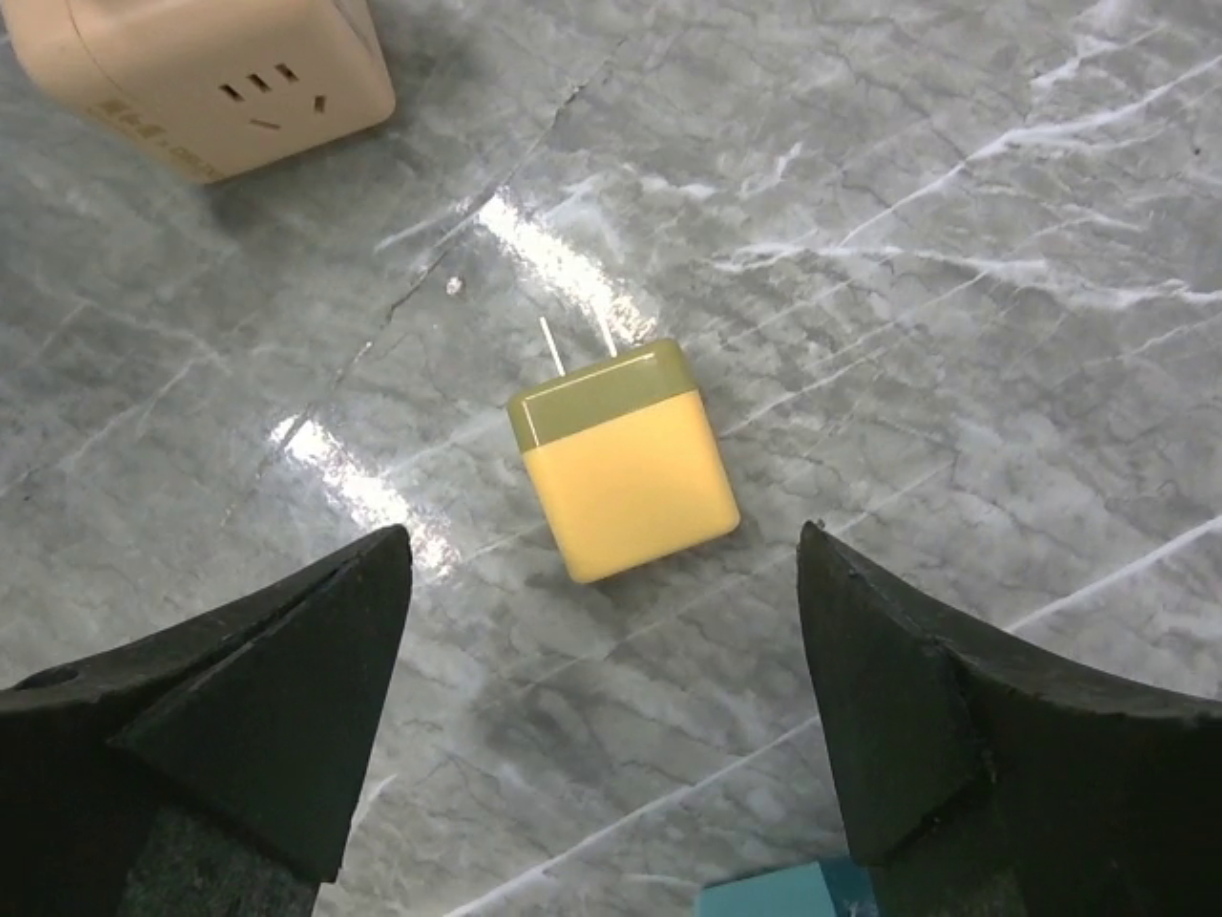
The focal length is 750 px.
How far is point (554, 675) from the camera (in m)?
0.188
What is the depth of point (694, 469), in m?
0.162
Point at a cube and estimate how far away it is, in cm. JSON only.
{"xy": [201, 77], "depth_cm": 15.1}
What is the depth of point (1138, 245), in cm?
18.2
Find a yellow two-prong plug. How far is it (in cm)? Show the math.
Location: (623, 459)
Endpoints: (526, 465), (702, 401)
Span in pixels = √((702 − 526)² + (465 − 401)²) = 187 px
Actual span ≈ 4.1 cm
Distance from the camera = focal length × actual span / span in pixels = 750 × 4.1 / 187 = 16.4 cm
